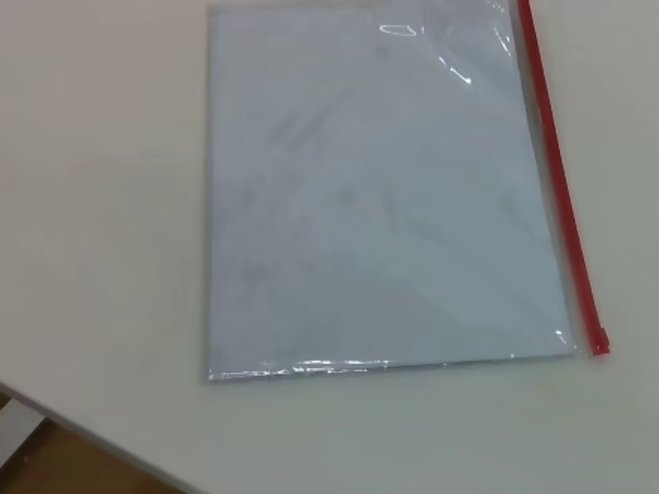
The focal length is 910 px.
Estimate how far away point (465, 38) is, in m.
0.673
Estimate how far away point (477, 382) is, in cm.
53.2
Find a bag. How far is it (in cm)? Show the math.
Location: (372, 196)
Edges: (207, 195), (561, 174)
Span in the image = sqrt((561 - 207)^2 + (195 - 174)^2) = 355 px
True span: about 23.3 cm
Depth = focal length * true span / span in the image = 910 * 23.3 / 355 = 59.7 cm
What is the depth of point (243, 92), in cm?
63.3
